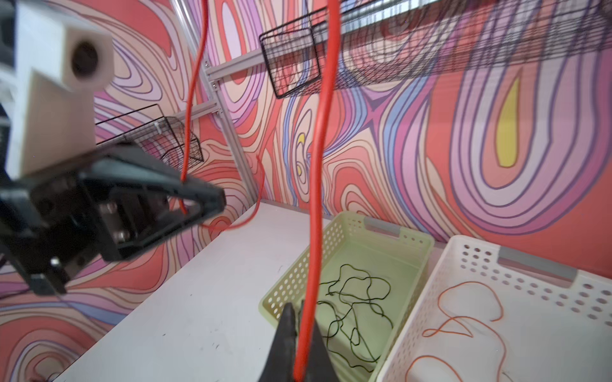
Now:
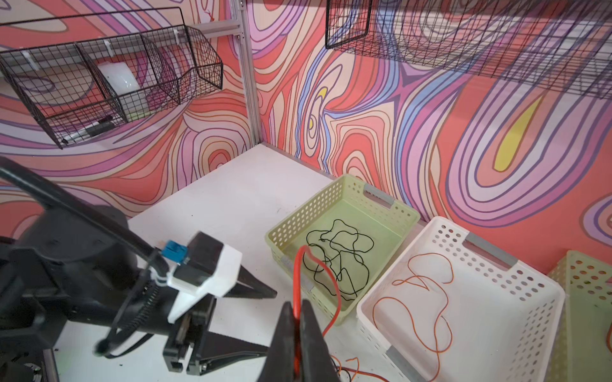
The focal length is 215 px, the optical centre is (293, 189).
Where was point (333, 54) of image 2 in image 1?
[301, 101]
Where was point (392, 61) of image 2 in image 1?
[354, 92]
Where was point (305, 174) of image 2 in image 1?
[304, 221]
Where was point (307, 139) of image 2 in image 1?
[300, 186]
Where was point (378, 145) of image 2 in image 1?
[368, 173]
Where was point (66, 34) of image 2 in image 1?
hidden
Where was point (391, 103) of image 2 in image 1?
[367, 130]
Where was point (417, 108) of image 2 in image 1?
[394, 127]
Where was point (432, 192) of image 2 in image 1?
[442, 207]
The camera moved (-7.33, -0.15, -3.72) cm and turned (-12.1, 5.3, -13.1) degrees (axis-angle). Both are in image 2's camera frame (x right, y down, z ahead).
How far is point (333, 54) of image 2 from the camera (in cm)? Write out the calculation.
Match in image 1: (301, 101)
Lens distortion: small, but non-square pixels can throw off triangulation
Depth ≈ 55.9 cm
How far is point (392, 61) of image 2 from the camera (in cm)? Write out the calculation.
Match in image 1: (354, 92)
Lens distortion: small, but non-square pixels can throw off triangulation
Depth ≈ 48.0 cm
